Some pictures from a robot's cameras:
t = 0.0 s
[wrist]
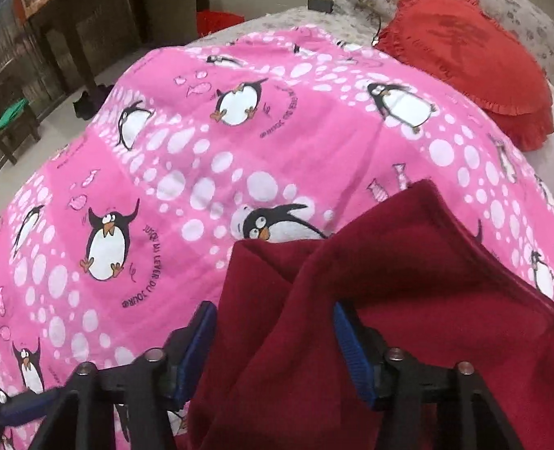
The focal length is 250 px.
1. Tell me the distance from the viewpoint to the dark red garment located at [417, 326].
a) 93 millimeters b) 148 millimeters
a
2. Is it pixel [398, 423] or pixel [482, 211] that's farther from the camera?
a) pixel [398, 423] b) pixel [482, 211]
b
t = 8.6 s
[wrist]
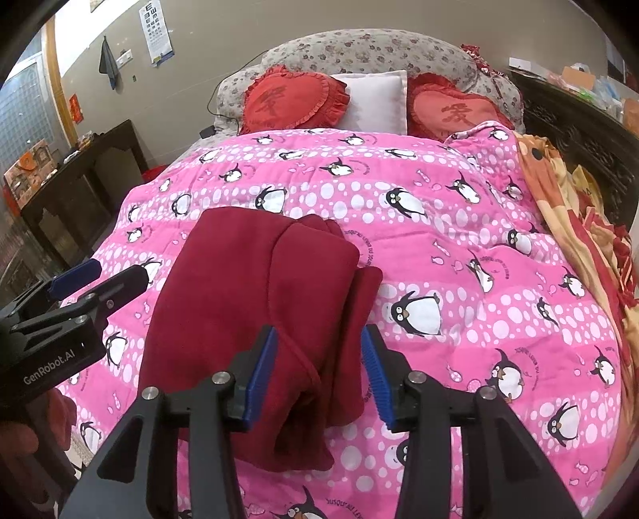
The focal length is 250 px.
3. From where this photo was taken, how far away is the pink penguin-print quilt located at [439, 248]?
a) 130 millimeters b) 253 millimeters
b
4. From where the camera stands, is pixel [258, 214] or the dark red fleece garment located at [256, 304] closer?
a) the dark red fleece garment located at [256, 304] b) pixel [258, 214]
a
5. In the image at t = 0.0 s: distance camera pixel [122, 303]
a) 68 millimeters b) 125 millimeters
b
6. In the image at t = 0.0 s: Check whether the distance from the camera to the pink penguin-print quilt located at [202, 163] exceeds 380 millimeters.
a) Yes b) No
b
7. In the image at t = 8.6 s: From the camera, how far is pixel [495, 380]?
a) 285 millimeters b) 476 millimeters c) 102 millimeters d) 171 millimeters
d
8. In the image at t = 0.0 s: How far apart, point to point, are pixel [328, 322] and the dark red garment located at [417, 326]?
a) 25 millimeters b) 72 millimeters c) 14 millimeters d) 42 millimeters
d
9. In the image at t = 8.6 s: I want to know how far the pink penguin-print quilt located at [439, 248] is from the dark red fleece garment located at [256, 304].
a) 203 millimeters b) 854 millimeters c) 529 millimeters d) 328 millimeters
a
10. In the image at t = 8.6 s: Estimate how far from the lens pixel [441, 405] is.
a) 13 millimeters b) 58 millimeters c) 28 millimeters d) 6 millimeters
b
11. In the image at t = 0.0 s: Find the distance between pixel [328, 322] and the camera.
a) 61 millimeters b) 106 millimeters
b
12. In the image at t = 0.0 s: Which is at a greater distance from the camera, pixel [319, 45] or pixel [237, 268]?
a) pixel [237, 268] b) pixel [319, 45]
b
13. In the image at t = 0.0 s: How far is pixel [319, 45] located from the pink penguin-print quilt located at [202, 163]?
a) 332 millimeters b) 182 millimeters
a
